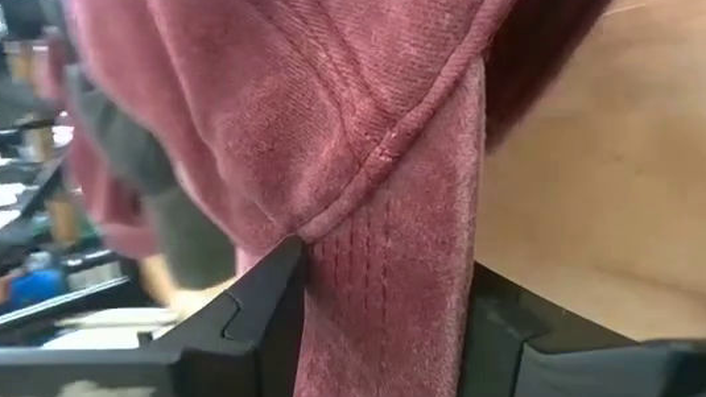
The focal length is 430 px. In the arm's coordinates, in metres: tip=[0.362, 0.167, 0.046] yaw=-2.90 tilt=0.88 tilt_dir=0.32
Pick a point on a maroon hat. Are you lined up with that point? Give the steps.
Maroon hat: pixel (388, 253)
Spot straight below the gripper: (368, 260)
Offset right in the image ~ 0.016 m
Offset up in the image ~ 0.014 m
Image right, in the arm's axes = (cos(yaw), sin(yaw)) = (cos(-2.90), sin(-2.90)) = (-0.971, -0.239)
Image up, in the arm's axes = (-sin(yaw), cos(yaw)) = (0.239, -0.971)
Move = offset right * image right + offset up * image up = 0.016 * (-0.971, -0.239) + 0.014 * (0.239, -0.971) = (-0.012, -0.017) m
New position = tip + move = (0.362, 0.167) + (-0.012, -0.017) = (0.350, 0.150) m
Distance to move = sqrt((-0.012)**2 + (-0.017)**2) = 0.021 m
Lined up (within 0.02 m)? 0.021 >= 0.02, so no
